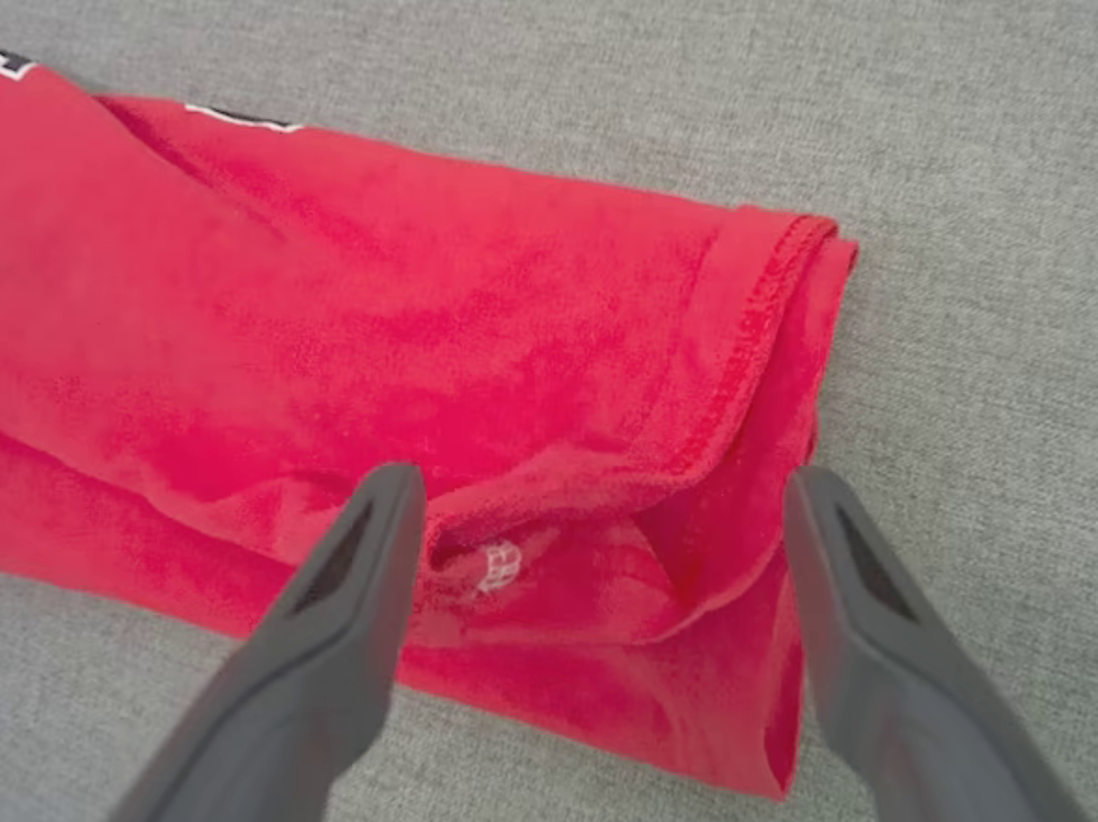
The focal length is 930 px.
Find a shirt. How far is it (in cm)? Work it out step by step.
Pixel: (235, 295)
Edges: (96, 593), (226, 114)
Size in the image = √((226 − 96)² + (593 − 114)²) = 496 px
True size ≈ 11.9 cm
Distance = focal length × true size / size in the image = 930 × 11.9 / 496 = 22.3 cm
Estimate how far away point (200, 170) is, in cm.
22.7
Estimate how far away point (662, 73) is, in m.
0.226
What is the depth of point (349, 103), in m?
0.241
